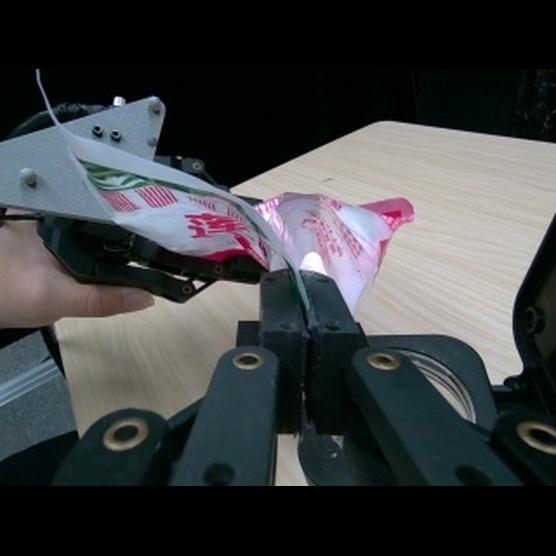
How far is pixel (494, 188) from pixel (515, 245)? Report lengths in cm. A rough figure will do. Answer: about 11 cm
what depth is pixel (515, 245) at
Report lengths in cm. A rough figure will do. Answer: about 34 cm
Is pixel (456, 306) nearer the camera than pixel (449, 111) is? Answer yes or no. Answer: yes
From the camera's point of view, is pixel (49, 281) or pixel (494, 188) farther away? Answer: pixel (494, 188)
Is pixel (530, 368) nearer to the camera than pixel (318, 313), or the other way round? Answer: pixel (318, 313)
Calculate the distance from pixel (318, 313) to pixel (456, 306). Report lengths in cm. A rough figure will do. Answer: about 25 cm
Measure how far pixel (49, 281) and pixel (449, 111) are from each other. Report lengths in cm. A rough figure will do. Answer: about 155 cm
